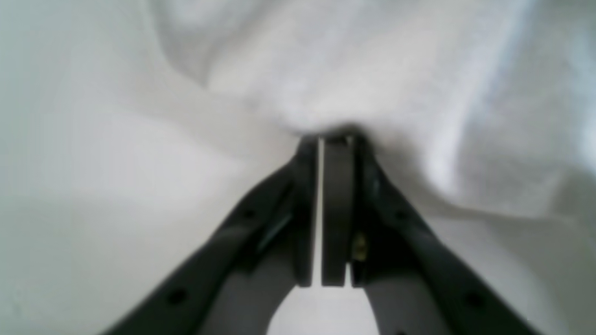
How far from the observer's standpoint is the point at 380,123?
0.110 meters

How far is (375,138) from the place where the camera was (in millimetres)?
110

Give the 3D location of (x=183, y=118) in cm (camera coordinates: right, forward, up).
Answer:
(-4.2, 13.6, 1.8)

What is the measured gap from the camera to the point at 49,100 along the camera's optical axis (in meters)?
0.151

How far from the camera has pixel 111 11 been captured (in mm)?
134

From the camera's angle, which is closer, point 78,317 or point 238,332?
point 238,332

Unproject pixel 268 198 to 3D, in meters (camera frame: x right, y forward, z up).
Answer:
(-0.007, 0.091, -0.008)

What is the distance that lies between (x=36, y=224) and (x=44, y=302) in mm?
42

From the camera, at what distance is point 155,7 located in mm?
129

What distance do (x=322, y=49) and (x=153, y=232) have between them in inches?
3.81

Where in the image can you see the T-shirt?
(359, 45)

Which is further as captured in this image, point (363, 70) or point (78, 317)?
point (78, 317)

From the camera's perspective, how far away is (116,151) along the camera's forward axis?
14.5 cm

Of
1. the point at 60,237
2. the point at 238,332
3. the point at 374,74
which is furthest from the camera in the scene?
the point at 60,237

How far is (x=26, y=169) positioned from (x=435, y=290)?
0.177 m

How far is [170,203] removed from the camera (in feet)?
0.460

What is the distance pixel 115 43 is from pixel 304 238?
0.103 metres

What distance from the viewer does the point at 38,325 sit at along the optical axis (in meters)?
0.185
